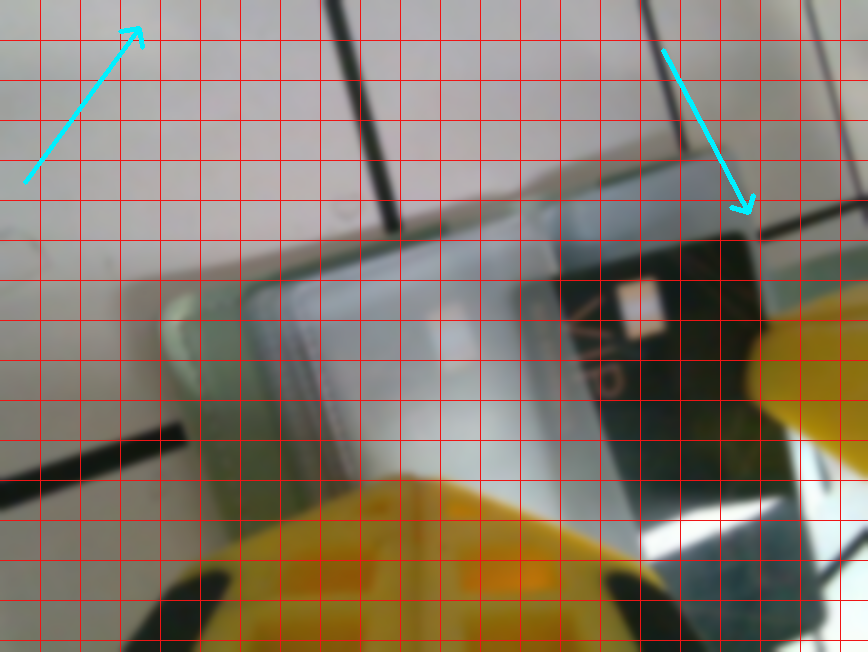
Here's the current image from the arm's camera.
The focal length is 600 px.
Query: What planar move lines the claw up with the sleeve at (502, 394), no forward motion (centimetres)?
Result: 1.7 centimetres right; 0.7 centimetres up
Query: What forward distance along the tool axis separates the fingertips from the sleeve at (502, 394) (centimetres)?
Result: approximately 2.0 centimetres
